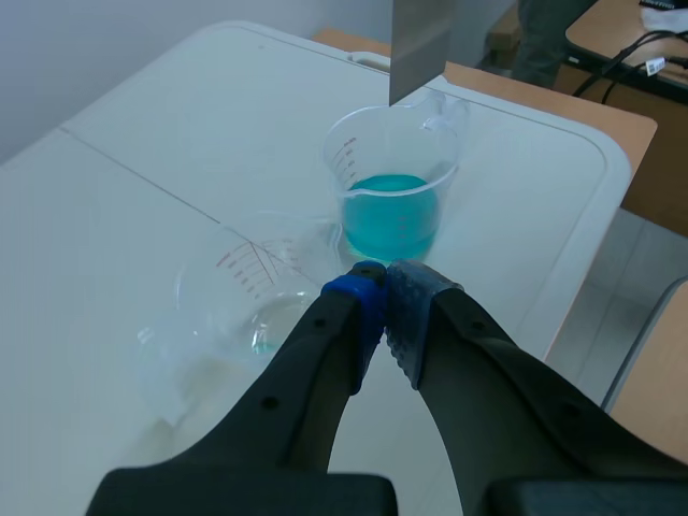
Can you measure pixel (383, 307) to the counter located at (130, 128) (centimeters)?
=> The distance is about 42.8 centimeters.
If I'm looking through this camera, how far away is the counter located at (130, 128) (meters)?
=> 0.443 meters, roughly.
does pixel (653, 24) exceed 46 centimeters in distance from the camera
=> Yes.
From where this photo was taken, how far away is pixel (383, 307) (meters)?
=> 0.126 meters.
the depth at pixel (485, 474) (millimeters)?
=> Looks like 79 millimeters.
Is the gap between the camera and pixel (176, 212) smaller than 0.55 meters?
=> Yes.
